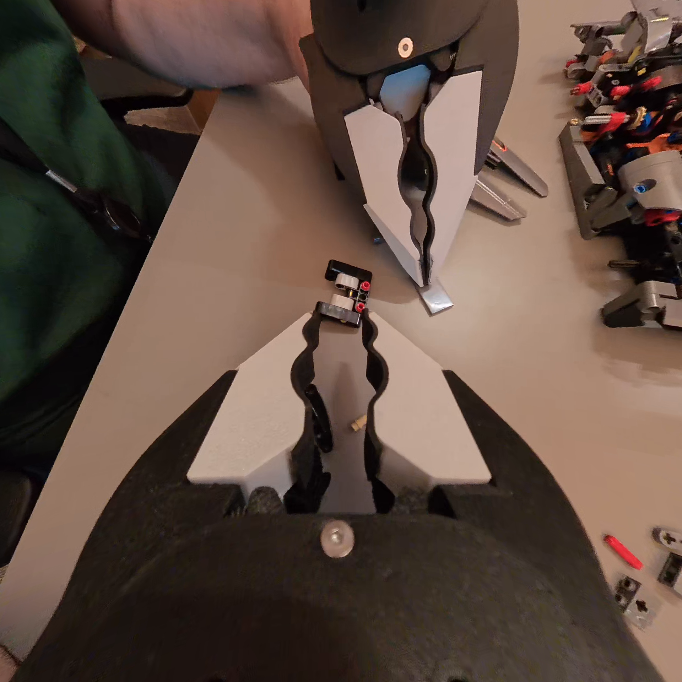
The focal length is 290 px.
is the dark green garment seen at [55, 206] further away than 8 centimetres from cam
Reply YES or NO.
YES

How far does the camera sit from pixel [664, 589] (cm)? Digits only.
13.5

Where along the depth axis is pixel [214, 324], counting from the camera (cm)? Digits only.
19.9

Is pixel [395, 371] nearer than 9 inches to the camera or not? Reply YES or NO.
YES

